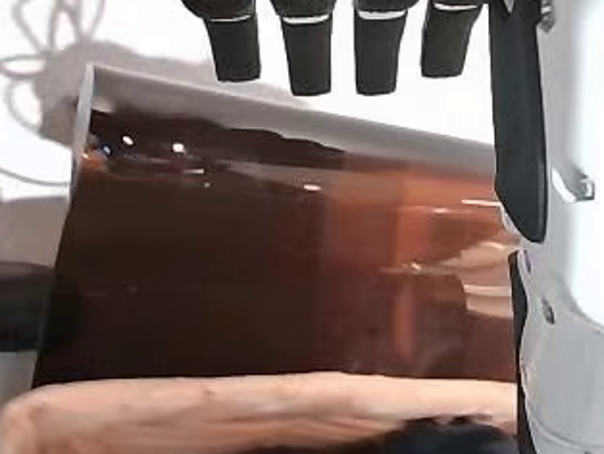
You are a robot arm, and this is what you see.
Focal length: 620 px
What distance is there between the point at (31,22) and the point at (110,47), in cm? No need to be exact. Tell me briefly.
They're about 5 cm apart.
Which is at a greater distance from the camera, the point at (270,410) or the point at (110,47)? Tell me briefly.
The point at (110,47) is the farther one.
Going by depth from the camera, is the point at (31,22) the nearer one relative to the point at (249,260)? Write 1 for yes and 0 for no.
0
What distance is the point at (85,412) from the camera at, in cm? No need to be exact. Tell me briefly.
It's about 16 cm away.
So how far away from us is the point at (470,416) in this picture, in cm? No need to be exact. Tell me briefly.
Depth: 19 cm.
